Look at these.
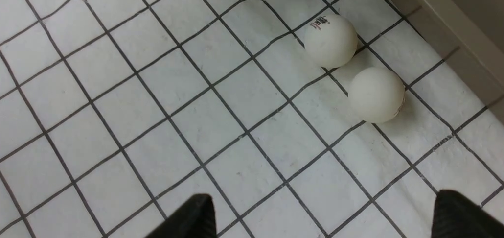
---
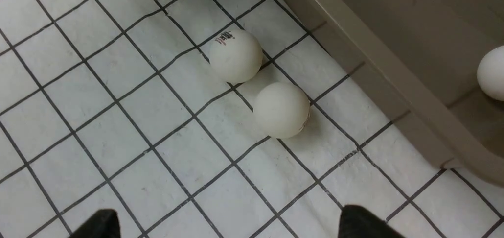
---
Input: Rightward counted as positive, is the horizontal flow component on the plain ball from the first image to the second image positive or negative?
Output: Negative
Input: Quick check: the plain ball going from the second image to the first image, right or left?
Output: Right
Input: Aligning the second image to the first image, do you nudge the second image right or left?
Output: Right
